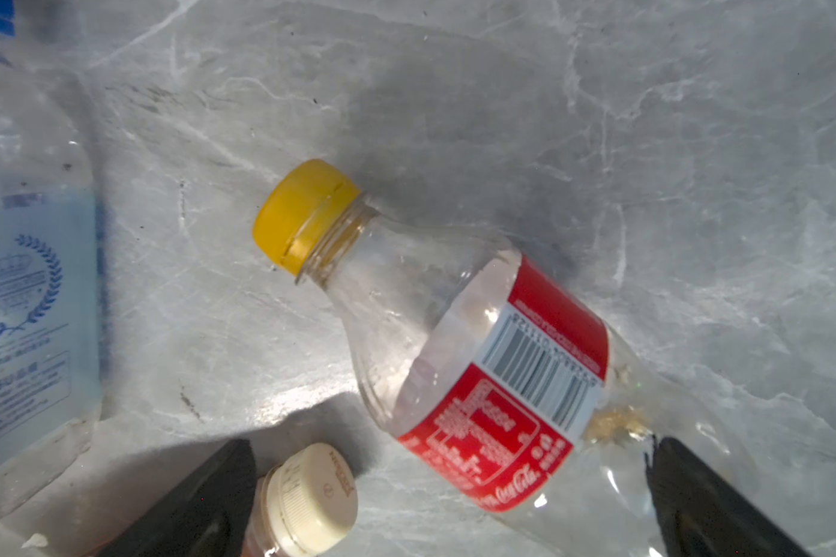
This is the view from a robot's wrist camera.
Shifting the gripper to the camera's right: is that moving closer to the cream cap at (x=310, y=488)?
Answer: no
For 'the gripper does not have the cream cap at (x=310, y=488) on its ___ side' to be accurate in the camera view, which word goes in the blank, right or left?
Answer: right
